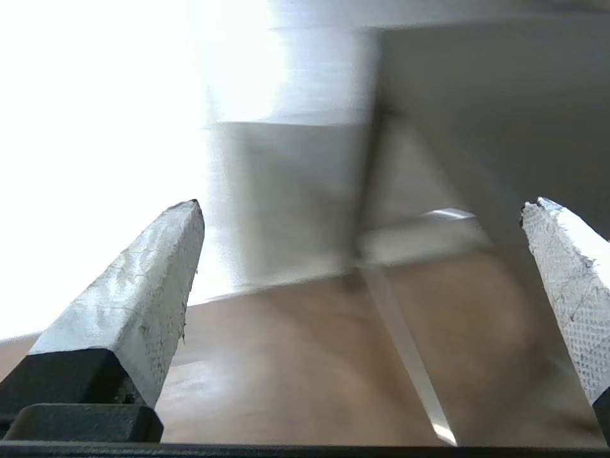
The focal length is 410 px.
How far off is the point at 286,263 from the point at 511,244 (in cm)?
66.6

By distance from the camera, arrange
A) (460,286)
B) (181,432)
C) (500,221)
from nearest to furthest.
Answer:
(500,221), (181,432), (460,286)

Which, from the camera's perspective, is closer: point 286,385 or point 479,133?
point 479,133

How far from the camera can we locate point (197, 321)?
843mm

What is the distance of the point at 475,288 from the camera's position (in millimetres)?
897

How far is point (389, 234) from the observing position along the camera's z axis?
998 mm

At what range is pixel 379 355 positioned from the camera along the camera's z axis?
0.796 m

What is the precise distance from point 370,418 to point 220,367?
294mm

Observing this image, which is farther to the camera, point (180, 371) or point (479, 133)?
point (180, 371)

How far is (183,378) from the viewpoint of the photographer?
76.6cm

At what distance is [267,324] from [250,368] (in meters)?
0.097

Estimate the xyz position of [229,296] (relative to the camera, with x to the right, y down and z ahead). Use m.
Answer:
(-0.157, 0.142, 0.880)

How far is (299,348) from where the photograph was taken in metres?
0.806

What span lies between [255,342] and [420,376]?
12.85 inches

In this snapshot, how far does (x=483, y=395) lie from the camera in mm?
745

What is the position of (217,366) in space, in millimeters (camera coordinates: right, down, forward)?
(-163, 260, 780)

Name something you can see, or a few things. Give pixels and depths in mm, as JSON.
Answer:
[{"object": "blurred stool leg", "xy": [366, 190], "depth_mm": 704}]

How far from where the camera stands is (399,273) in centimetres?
92.2
